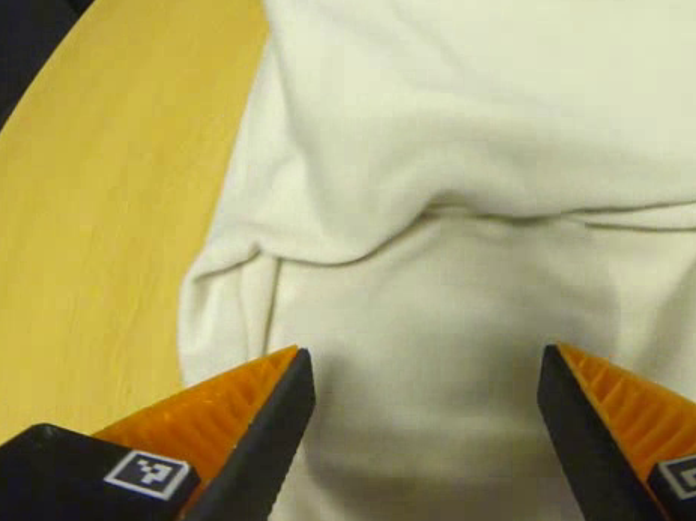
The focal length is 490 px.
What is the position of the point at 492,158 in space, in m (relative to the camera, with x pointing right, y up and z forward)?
(0.062, 0.049, 0.195)

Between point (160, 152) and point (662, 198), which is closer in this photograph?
point (662, 198)

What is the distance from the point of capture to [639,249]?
18.3 centimetres

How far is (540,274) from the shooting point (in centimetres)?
19.1

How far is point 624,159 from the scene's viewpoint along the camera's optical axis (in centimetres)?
18.1

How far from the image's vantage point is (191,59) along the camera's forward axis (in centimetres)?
34.1

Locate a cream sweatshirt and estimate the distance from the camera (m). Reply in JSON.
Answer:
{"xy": [576, 168], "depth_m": 0.187}

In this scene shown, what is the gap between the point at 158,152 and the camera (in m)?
0.308

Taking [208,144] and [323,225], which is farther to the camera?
[208,144]

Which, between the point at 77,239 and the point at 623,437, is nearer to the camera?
the point at 623,437

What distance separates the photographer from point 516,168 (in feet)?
0.634

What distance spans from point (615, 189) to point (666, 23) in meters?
0.135

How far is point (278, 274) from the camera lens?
8.93 inches

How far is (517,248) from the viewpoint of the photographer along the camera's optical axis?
0.649ft

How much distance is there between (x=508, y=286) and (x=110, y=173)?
280mm

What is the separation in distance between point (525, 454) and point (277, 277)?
0.455 ft

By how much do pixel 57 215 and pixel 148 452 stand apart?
0.968 feet

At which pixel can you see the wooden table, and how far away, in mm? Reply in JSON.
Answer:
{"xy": [95, 183], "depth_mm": 316}

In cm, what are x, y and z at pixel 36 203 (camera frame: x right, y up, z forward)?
(-25.4, 3.5, 32.9)
